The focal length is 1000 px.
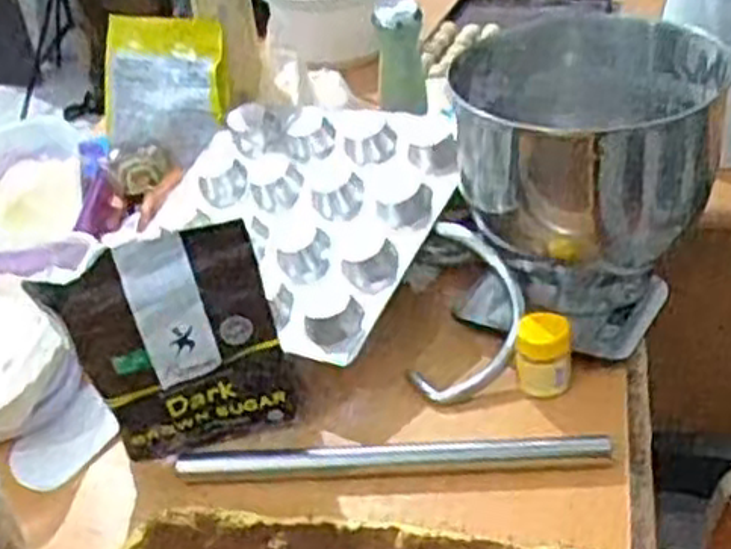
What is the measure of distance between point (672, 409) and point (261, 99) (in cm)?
73.5

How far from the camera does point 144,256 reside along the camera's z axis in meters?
0.722

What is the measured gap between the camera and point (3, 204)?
3.683 ft

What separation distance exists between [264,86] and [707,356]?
2.212ft

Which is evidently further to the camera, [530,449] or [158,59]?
[158,59]

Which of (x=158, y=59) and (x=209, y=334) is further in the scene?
(x=158, y=59)

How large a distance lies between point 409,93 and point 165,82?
26.5 cm

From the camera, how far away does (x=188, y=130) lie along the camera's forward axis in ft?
3.692

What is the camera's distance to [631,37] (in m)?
0.882

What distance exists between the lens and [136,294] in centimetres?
73.8

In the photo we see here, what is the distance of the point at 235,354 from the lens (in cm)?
78.0

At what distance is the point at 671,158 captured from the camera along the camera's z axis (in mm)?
788

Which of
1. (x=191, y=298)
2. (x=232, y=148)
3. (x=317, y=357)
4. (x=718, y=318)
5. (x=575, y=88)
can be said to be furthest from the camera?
(x=718, y=318)

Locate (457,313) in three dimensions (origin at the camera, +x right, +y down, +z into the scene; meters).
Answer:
(0.084, 0.036, 0.910)

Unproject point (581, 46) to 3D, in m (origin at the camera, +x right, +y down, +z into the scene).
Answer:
(0.191, -0.201, 0.903)

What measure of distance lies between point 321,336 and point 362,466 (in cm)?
12.1

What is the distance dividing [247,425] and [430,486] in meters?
0.164

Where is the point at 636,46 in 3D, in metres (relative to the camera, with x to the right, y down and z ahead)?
(0.234, -0.196, 0.881)

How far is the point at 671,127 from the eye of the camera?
75.7 cm

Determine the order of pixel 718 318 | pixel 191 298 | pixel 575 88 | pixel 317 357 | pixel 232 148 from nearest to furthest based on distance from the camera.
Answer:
pixel 191 298, pixel 317 357, pixel 575 88, pixel 232 148, pixel 718 318

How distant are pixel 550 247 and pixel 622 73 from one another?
184 mm

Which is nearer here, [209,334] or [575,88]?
[209,334]

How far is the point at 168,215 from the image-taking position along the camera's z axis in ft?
3.311
